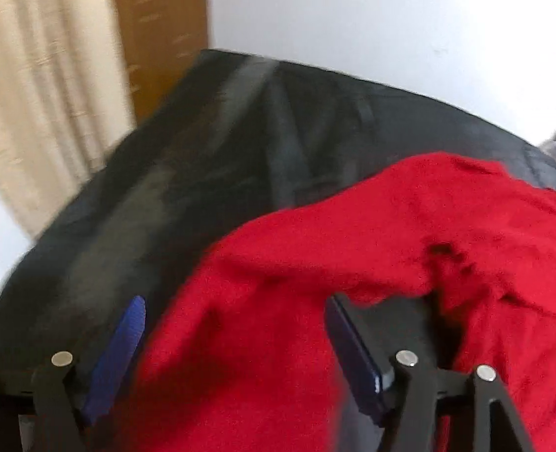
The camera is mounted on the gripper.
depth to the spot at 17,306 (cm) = 16.2
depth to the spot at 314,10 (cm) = 122.7
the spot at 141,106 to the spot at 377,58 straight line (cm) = 115.3
